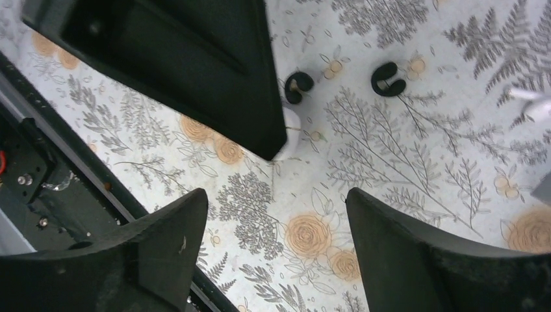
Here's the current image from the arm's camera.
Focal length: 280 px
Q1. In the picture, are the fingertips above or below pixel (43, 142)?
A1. below

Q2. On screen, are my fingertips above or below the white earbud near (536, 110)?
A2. below

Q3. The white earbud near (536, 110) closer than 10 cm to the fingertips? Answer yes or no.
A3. no

